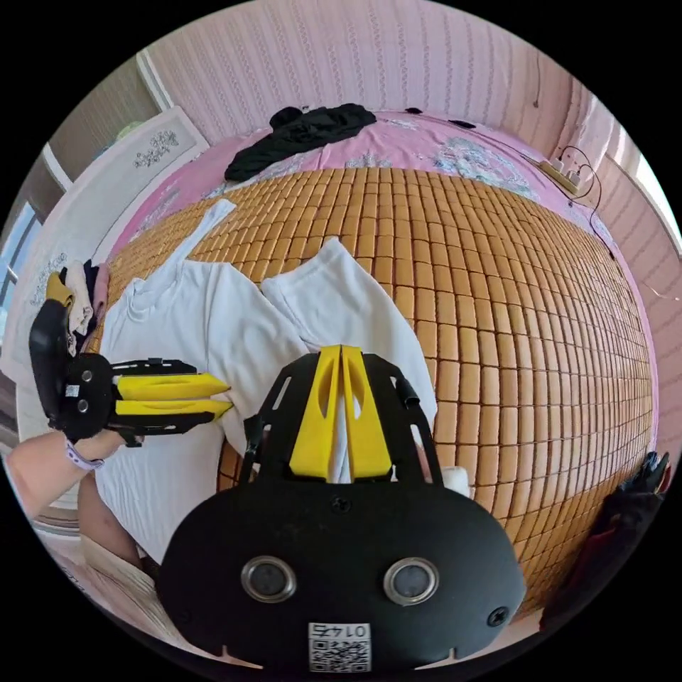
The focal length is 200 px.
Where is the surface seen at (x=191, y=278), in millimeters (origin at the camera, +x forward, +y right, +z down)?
(272, -257, -117)

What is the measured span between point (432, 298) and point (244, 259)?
28.0cm

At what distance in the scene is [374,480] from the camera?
2.20 inches

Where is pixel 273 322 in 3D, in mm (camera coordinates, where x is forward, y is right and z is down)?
(217, -77, -27)

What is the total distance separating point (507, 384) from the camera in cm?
16.9

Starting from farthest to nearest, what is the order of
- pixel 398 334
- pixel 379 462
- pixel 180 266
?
pixel 180 266, pixel 398 334, pixel 379 462

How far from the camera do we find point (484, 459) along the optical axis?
151 mm

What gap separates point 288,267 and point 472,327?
0.243 metres

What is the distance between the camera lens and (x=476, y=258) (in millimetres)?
220

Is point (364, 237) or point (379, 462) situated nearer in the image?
point (379, 462)

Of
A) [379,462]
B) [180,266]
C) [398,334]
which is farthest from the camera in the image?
[180,266]

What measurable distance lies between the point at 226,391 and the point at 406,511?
221mm

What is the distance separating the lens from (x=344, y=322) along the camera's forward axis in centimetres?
21.0

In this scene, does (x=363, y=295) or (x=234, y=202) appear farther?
(x=234, y=202)

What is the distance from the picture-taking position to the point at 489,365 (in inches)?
7.02

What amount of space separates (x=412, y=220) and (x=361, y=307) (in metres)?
0.175

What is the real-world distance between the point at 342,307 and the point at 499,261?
235 mm

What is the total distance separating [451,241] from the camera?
232 mm

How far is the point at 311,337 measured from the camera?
0.209 m

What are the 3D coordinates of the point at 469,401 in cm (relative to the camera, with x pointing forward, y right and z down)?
(17.2, 12.8, 5.5)

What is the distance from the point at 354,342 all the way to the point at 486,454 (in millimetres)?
182

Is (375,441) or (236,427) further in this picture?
(236,427)

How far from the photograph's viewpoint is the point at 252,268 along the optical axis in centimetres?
26.7
